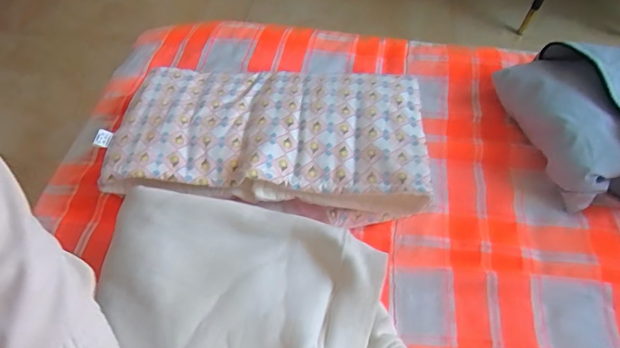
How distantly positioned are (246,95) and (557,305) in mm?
464

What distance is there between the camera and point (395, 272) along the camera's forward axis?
0.494 meters

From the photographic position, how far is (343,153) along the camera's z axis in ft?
1.641

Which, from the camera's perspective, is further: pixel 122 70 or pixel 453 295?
pixel 122 70

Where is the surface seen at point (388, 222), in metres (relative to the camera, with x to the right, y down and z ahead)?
(0.102, 0.063, 0.526)

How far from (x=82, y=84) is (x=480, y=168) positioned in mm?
1241

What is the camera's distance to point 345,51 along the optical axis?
2.279 ft

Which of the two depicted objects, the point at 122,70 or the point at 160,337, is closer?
the point at 160,337

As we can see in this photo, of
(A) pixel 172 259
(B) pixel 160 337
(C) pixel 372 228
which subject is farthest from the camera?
(C) pixel 372 228

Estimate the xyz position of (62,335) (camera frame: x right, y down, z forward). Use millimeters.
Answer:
(-153, 100, 252)

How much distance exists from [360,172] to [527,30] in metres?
1.341

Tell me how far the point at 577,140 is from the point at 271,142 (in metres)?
0.387

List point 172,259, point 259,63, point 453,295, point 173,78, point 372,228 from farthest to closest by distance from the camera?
point 259,63
point 173,78
point 372,228
point 453,295
point 172,259

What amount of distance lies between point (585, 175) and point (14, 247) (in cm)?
57.2

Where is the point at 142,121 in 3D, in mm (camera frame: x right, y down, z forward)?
(-221, -70, 537)

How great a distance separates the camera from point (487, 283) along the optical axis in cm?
47.6

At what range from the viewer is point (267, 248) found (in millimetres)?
428

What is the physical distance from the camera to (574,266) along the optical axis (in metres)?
0.488

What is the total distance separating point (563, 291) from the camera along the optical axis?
46.5cm

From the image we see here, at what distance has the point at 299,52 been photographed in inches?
27.24

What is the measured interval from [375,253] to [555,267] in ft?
0.769

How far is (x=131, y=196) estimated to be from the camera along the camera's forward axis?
0.441 m

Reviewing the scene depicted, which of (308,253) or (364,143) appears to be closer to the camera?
(308,253)
